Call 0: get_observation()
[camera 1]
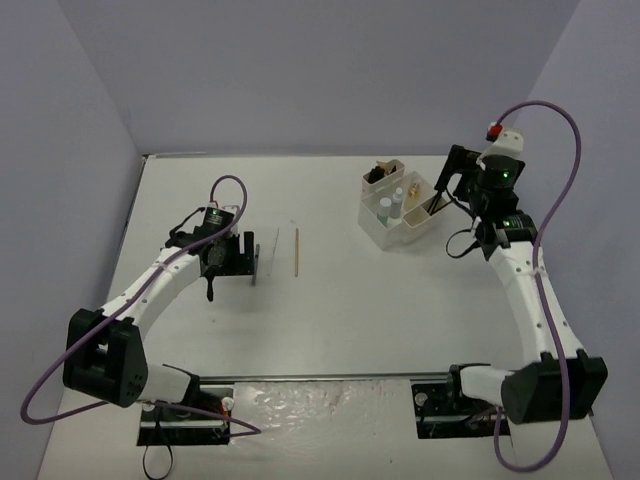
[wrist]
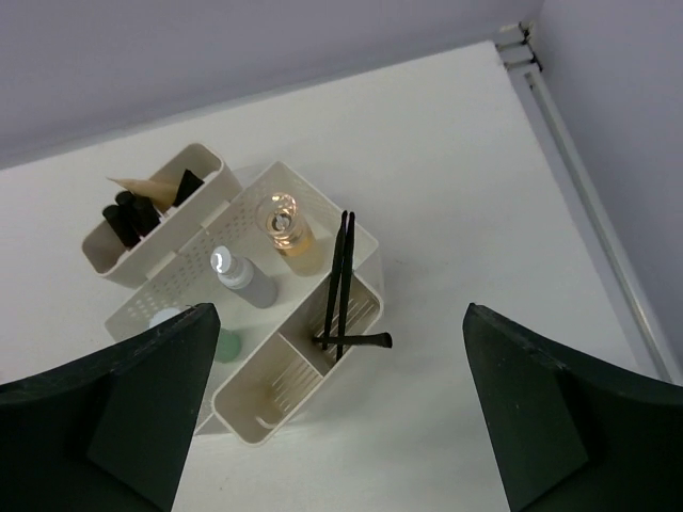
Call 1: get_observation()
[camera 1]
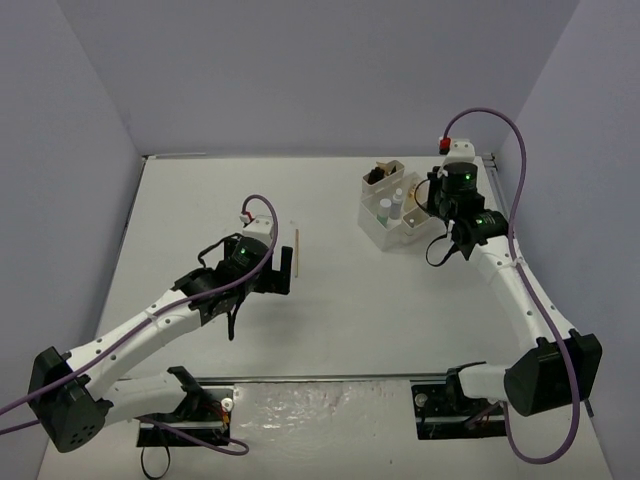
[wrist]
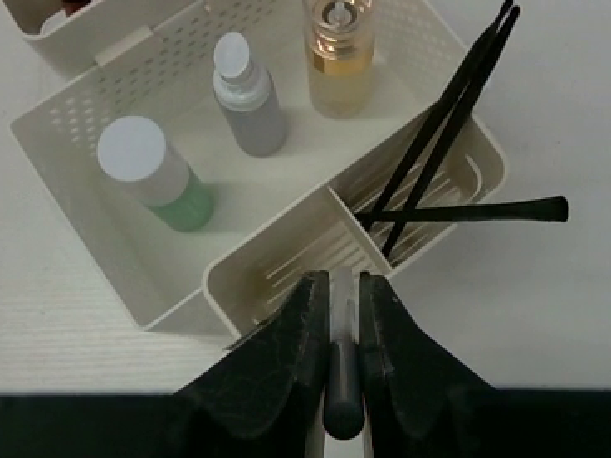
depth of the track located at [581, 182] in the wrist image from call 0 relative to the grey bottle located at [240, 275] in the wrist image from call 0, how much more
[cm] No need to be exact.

approx. 11 centimetres

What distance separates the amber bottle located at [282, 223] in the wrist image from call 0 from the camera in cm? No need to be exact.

approx. 33 centimetres

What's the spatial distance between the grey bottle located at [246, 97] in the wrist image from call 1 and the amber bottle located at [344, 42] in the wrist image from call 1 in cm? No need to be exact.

approx. 5 centimetres

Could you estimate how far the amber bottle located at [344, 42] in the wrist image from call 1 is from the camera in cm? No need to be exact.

approx. 31 centimetres

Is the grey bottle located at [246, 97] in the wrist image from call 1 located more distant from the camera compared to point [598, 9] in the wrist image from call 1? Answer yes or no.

no

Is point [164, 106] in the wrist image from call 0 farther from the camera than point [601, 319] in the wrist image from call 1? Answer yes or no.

yes

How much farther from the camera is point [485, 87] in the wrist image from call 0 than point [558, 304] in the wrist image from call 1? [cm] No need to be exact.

10 centimetres

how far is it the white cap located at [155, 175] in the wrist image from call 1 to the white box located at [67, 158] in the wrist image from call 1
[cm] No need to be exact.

approx. 9 centimetres

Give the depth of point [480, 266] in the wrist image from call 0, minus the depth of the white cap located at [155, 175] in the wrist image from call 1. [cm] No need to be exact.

13 centimetres

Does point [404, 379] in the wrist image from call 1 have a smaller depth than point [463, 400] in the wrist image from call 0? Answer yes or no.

yes

